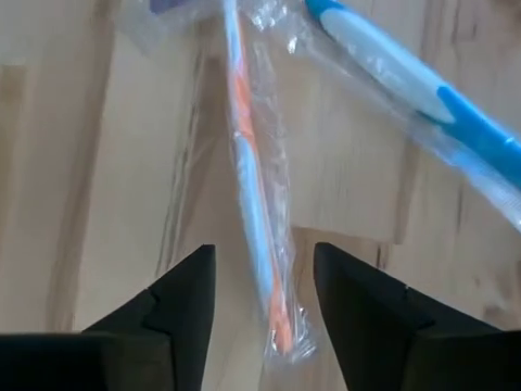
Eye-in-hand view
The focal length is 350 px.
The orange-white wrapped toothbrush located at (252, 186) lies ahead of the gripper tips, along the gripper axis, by 33 mm.
